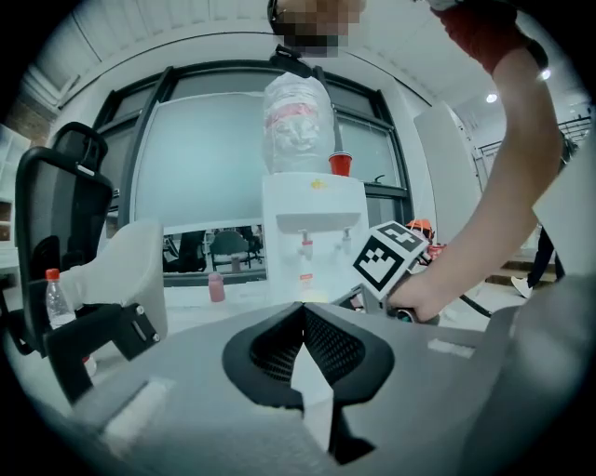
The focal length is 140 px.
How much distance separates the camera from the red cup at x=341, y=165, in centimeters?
Around 39.2 centimeters.
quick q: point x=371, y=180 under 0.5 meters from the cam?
No.
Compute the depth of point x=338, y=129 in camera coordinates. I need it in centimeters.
It's roughly 103.9 centimeters from the lens.
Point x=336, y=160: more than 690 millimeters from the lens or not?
No.
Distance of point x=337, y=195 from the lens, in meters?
It's roughly 0.356 meters from the lens.
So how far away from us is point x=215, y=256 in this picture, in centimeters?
That's 93.3 centimeters.
